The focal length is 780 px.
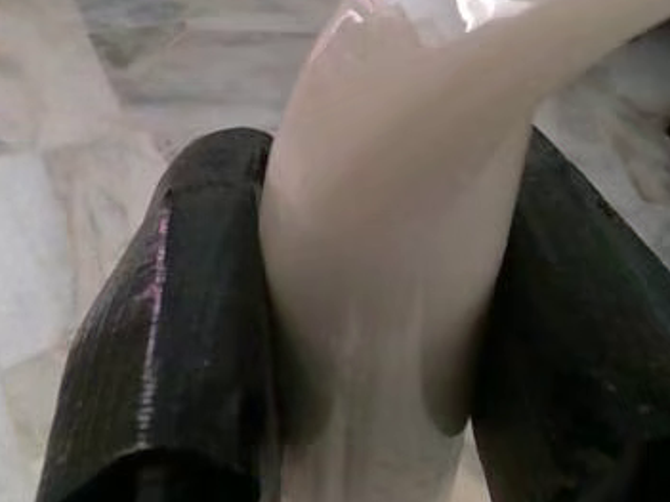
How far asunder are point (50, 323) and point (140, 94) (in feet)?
1.541

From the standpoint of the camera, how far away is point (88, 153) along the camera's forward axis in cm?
111.2

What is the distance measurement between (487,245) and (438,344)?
1.0 cm

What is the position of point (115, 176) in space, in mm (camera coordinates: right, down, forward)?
(-317, -107, 1089)

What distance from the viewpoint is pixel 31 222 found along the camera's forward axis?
100.2cm

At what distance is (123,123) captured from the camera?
117.2 centimetres

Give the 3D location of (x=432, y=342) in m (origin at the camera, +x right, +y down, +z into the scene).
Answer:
(0.008, 0.008, 0.068)

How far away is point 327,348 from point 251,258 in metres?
0.010

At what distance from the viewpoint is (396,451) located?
0.259 ft

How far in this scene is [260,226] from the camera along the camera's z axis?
2.69 inches

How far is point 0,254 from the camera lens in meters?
0.958

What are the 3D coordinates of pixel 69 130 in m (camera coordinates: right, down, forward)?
(-0.405, -0.183, 1.138)

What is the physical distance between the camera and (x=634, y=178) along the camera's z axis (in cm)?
131.4

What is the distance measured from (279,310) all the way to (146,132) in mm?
1148

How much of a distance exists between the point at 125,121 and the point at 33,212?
0.764ft

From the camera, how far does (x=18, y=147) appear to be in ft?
3.584

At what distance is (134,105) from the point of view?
120.2cm

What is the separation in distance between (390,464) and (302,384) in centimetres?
1.4
